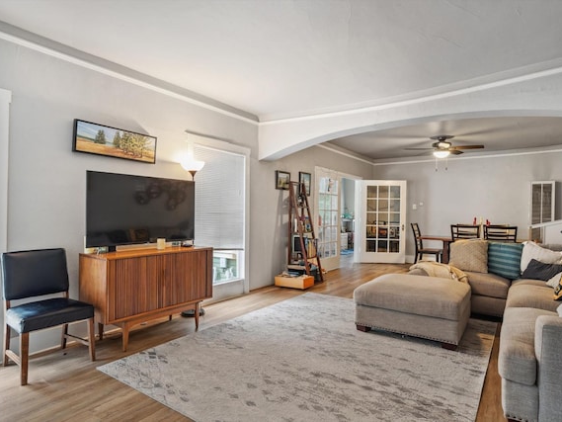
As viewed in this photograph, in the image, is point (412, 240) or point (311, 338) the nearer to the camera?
point (311, 338)

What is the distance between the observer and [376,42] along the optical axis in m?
2.89

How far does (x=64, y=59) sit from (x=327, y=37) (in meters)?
2.32

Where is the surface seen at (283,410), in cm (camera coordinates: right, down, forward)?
(2, 123, 219)

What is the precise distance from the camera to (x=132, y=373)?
2701 millimetres

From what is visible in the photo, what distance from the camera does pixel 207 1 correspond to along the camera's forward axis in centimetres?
242

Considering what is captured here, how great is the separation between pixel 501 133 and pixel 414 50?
13.0 feet

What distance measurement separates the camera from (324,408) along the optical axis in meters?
2.21

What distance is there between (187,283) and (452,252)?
11.0 ft

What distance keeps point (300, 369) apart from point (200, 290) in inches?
59.2

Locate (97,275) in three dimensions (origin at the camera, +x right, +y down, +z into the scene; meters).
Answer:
(-1.55, 0.54, 3.04)

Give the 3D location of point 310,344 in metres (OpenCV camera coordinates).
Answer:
(0.28, 1.23, 3.26)

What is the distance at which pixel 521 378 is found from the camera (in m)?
1.98

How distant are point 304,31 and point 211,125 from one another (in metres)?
2.19

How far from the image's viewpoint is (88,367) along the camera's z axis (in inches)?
111

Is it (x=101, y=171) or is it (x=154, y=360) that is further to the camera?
(x=101, y=171)

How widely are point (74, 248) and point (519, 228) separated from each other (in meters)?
8.12

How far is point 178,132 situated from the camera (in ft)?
13.8

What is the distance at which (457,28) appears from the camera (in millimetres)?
2635

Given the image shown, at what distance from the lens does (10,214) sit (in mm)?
2886

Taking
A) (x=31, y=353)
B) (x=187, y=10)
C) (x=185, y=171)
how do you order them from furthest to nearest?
1. (x=185, y=171)
2. (x=31, y=353)
3. (x=187, y=10)

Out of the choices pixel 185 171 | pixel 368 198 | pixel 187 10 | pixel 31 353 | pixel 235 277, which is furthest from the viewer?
pixel 368 198

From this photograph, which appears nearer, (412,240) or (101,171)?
(101,171)
